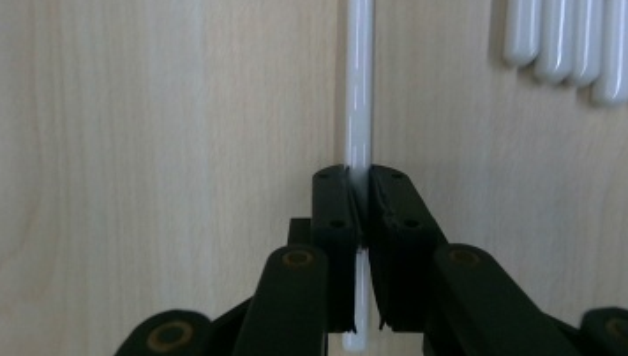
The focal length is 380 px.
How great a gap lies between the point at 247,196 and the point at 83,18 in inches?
2.59

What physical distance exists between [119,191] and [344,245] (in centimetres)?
7.6

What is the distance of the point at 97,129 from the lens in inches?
4.35

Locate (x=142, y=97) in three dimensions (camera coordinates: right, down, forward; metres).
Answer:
(-0.048, -0.023, 0.108)

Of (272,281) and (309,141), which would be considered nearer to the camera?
(272,281)

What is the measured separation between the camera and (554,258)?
0.113 meters

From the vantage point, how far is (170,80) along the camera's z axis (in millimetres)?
107

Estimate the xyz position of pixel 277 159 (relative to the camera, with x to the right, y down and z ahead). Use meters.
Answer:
(-0.010, -0.005, 0.111)

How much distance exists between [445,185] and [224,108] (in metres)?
0.067

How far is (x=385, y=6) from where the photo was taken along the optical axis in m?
0.102

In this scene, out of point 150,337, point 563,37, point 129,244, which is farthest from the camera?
point 129,244

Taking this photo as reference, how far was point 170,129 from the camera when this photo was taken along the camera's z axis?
4.33 inches

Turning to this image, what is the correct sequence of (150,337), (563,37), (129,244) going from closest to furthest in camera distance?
(150,337) → (563,37) → (129,244)

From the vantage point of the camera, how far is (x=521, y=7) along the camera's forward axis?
9.5 cm

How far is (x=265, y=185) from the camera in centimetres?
11.2

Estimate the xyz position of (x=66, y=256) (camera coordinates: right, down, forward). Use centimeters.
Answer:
(-7.4, 2.4, 11.7)

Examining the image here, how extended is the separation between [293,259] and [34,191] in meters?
0.091

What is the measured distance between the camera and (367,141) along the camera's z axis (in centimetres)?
10.8

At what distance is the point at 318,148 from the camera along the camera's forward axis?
0.360 ft

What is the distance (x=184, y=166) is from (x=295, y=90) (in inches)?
1.52

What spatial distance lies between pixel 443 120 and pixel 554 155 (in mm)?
34

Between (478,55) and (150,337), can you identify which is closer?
(150,337)
